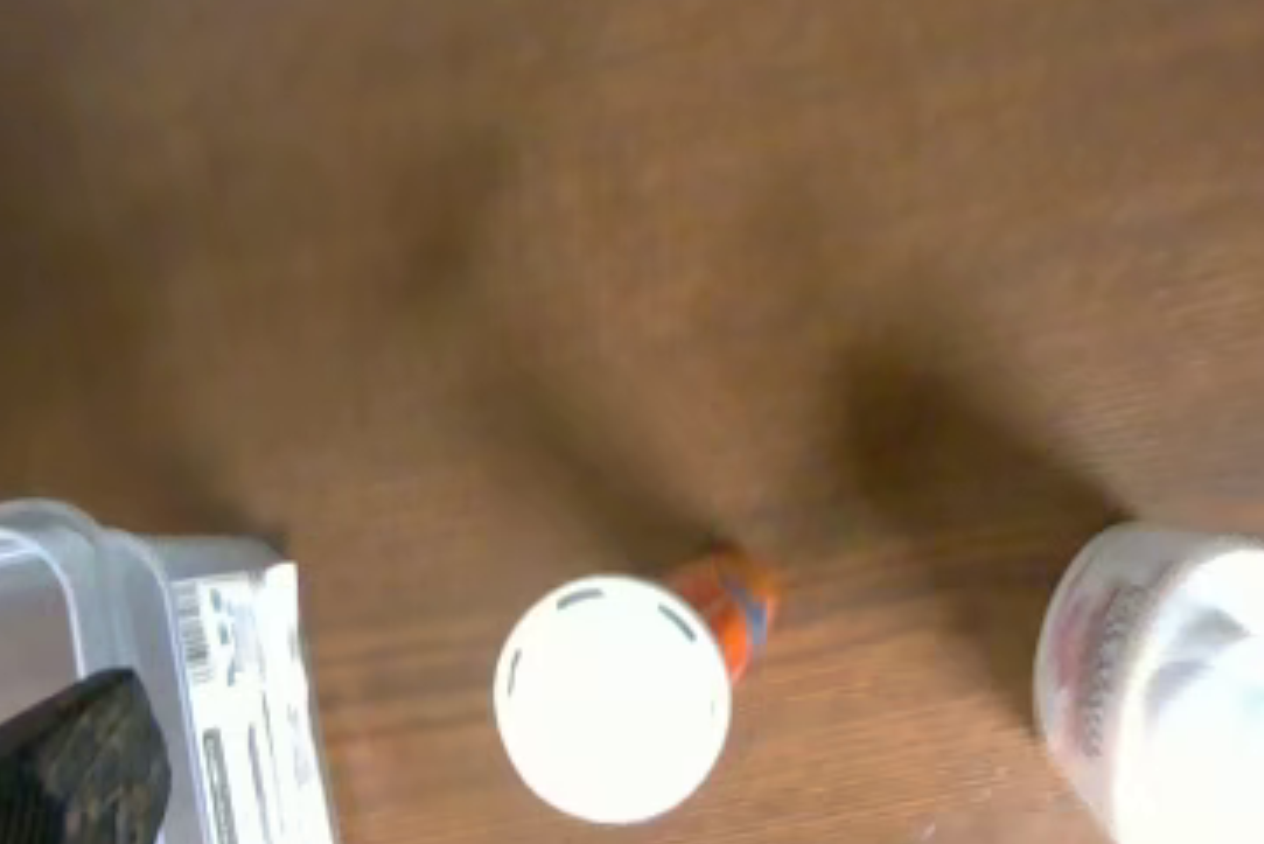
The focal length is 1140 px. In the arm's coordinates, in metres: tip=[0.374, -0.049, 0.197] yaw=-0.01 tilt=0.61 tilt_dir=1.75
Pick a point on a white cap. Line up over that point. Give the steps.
White cap: at (614, 691)
Spot straight below the gripper: (803, 587)
Offset right in the picture ≈ -0.022 m
Offset up in the picture ≈ -0.007 m
Picture right, in the arm's axes = (cos(yaw), sin(yaw)) = (cos(-0.01), sin(-0.01)) = (1.000, -0.010)
Picture up, in the arm's axes = (-sin(yaw), cos(yaw)) = (0.010, 1.000)
Move = offset right * picture right + offset up * picture up = -0.022 * (1.000, -0.010) + (-0.007) * (0.010, 1.000) = (-0.022, -0.007) m
Goal = tip + move = (0.374, -0.049) + (-0.022, -0.007) = (0.352, -0.056) m
Distance to move = sqrt((-0.022)^2 + (-0.007)^2) = 0.023 m
Lined up already (within 0.02 m)? 0.023 >= 0.02, so no
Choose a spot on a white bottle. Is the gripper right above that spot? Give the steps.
White bottle: at (1188, 660)
Spot straight below the gripper: (803, 587)
Offset right in the picture ≈ 0.067 m
Offset up in the picture ≈ -0.004 m
Picture right, in the arm's axes = (cos(yaw), sin(yaw)) = (cos(-0.01), sin(-0.01)) = (1.000, -0.010)
Picture up, in the arm's axes = (-sin(yaw), cos(yaw)) = (0.010, 1.000)
Move = offset right * picture right + offset up * picture up = 0.067 * (1.000, -0.010) + (-0.004) * (0.010, 1.000) = (0.067, -0.005) m
Goal = tip + move = (0.374, -0.049) + (0.067, -0.005) = (0.441, -0.054) m
Distance to move = sqrt(0.067^2 + (-0.005)^2) = 0.067 m
Lined up (within 0.02 m)? 0.067 >= 0.02, so no
